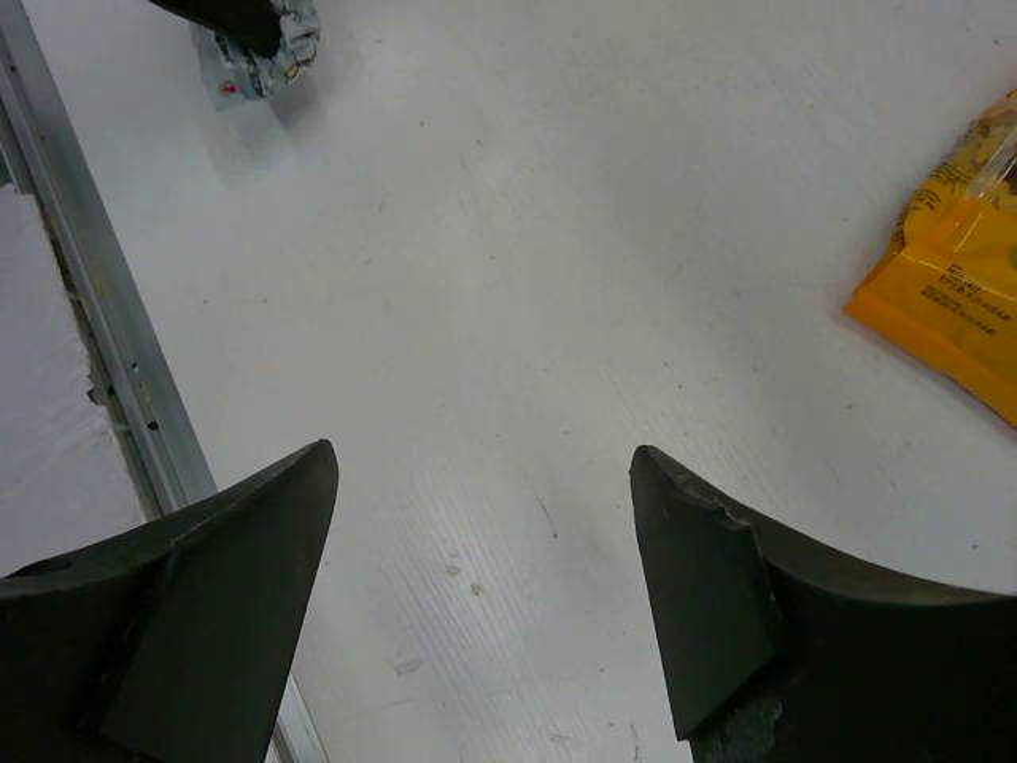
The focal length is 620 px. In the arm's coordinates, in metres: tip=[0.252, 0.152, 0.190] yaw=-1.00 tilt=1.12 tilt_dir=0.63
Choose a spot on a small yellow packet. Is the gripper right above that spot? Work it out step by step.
Small yellow packet: at (938, 294)
Where the gripper would land: (539, 499)
Offset right in the picture ≈ 0.174 m
Offset up in the picture ≈ 0.083 m
Picture right, in the arm's axes = (cos(yaw), sin(yaw)) = (cos(-1.00), sin(-1.00)) = (0.540, -0.841)
Picture up, in the arm's axes = (-sin(yaw), cos(yaw)) = (0.841, 0.540)
Move = offset right * picture right + offset up * picture up = 0.174 * (0.540, -0.841) + 0.083 * (0.841, 0.540) = (0.164, -0.102) m
Target = tip + move = (0.252, 0.152) + (0.164, -0.102) = (0.416, 0.050) m
Distance to move = sqrt(0.164^2 + (-0.102)^2) = 0.193 m
Lined up (within 0.02 m)? 0.193 >= 0.02, so no
